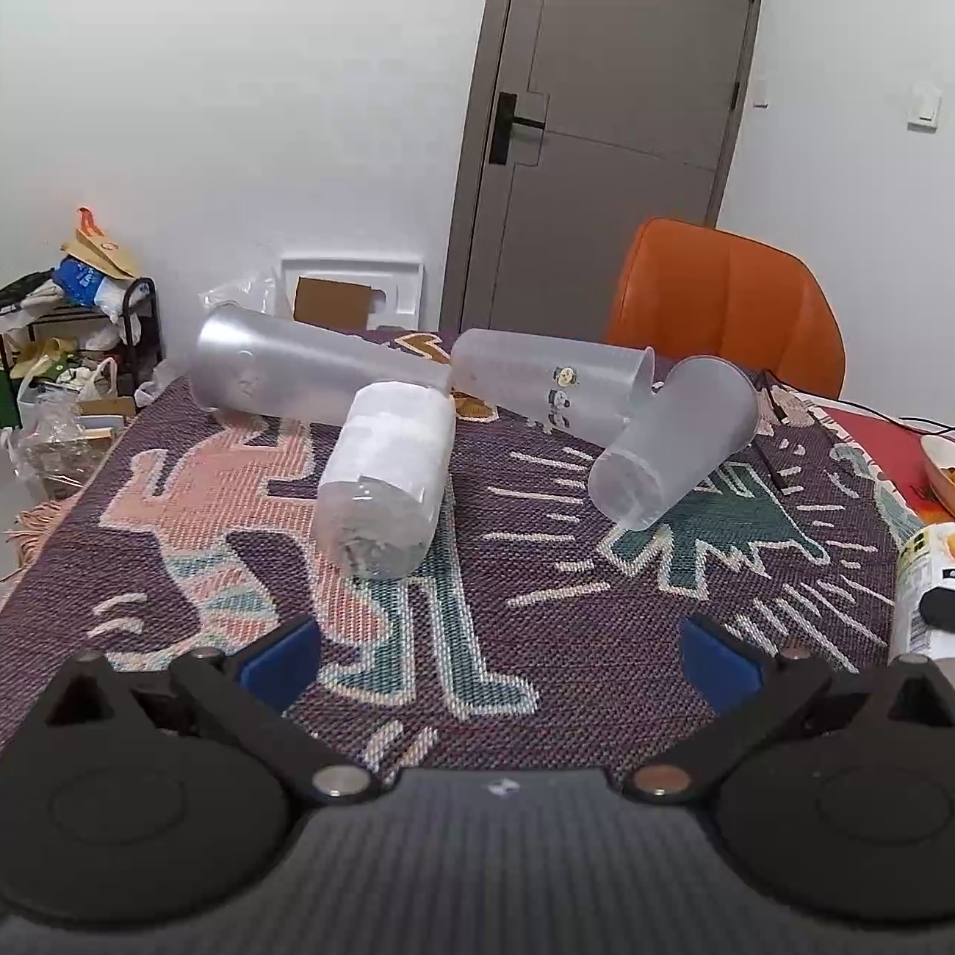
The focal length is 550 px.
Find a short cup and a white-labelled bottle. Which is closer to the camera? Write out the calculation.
Short cup: pixel (675, 441), depth ≈ 33.5 cm
White-labelled bottle: pixel (381, 476), depth ≈ 24.4 cm
Comparison: 24.4 < 33.5
Closer: white-labelled bottle
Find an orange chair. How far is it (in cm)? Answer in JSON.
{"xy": [721, 310], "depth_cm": 83.2}
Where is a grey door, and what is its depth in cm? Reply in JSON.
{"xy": [610, 147], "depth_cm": 140.6}
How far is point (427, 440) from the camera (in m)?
0.271
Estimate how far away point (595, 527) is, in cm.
33.4
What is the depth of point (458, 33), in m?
1.152
